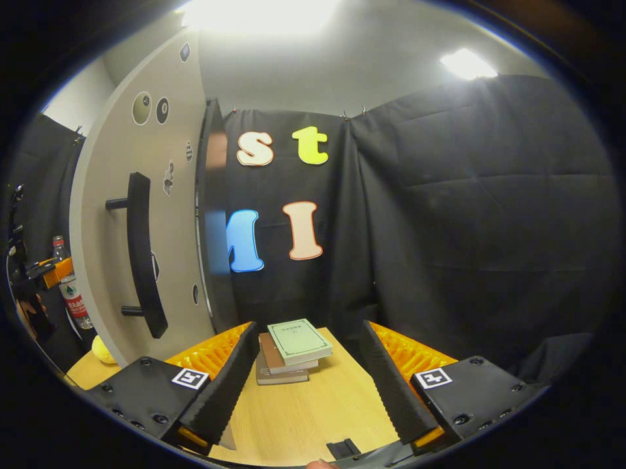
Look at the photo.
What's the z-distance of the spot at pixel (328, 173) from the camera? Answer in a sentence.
That's 102.7 centimetres.
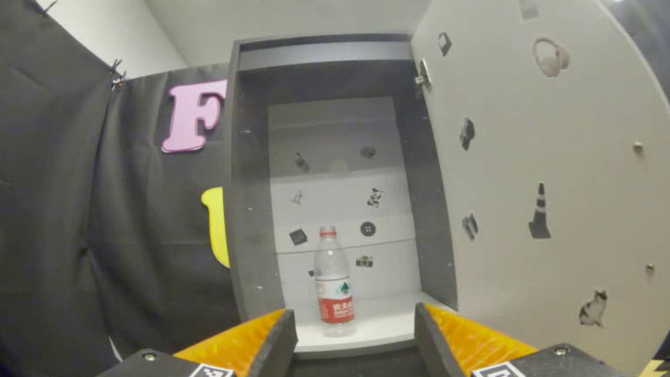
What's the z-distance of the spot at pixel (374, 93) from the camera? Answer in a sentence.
That's 73.4 centimetres.
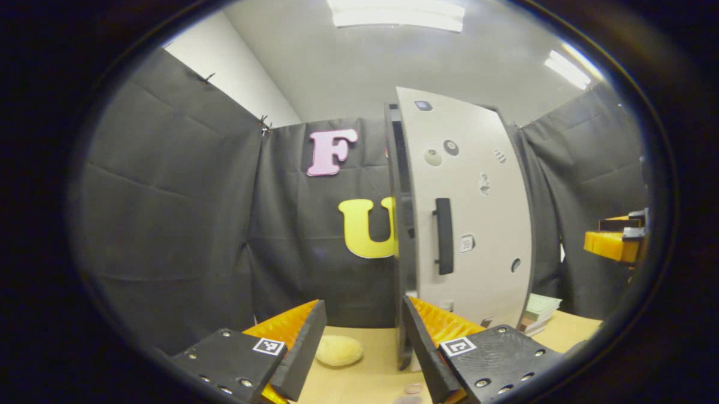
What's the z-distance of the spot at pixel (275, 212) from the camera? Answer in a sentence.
That's 91.3 centimetres.
